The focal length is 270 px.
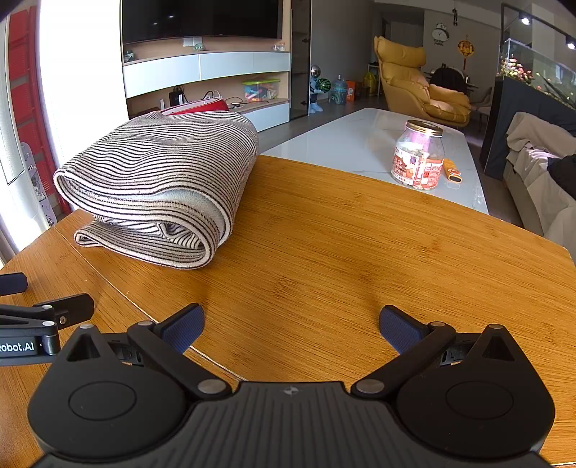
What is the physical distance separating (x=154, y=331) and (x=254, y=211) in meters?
0.170

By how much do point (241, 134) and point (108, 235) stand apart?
6.04 inches

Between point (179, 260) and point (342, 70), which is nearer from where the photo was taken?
point (179, 260)

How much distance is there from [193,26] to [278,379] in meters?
2.065

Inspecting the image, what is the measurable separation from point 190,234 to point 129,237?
0.222 ft

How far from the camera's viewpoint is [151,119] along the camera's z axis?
250mm

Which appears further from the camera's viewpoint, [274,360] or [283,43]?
[283,43]

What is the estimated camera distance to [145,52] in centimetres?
115.6

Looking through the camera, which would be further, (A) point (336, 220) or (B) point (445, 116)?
(B) point (445, 116)

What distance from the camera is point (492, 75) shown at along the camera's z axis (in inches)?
122.04

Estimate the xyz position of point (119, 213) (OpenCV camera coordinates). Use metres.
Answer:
(-0.123, -0.023, 0.165)

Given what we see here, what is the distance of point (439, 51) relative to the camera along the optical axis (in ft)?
12.262

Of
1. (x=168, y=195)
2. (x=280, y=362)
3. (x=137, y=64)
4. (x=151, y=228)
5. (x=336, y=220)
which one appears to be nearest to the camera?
(x=280, y=362)

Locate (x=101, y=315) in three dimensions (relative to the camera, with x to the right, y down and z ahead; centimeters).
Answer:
(-13.0, 4.8, 14.7)

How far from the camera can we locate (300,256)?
0.198 metres

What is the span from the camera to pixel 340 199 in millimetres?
263

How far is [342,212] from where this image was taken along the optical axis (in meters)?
0.245

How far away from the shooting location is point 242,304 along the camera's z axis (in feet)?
0.534

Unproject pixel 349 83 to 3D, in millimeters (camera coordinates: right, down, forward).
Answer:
(944, -2609, 3709)

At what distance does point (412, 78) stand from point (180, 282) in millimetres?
2582

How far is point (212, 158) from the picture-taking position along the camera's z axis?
0.628 ft

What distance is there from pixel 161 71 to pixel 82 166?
1562 mm

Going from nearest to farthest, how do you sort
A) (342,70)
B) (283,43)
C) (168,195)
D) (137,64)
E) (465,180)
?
1. (168,195)
2. (465,180)
3. (137,64)
4. (283,43)
5. (342,70)
